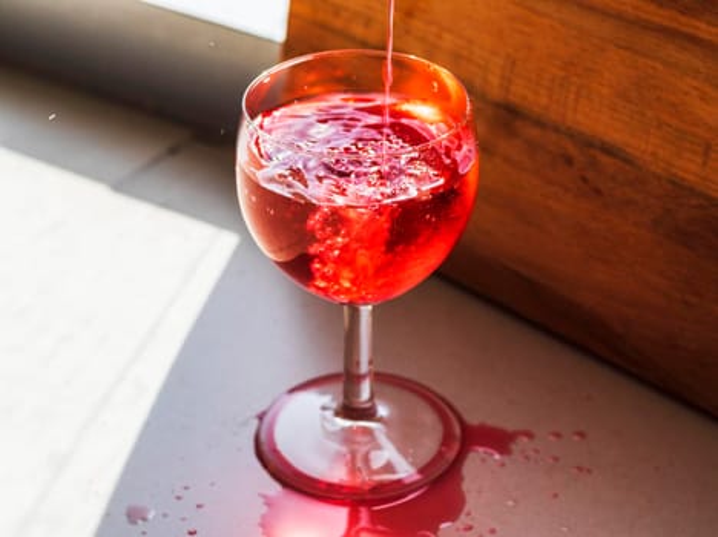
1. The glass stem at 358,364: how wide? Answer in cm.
0.9 centimeters.
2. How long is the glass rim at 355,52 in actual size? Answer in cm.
7.1 centimeters.
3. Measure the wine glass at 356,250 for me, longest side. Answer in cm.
14.7 centimeters.
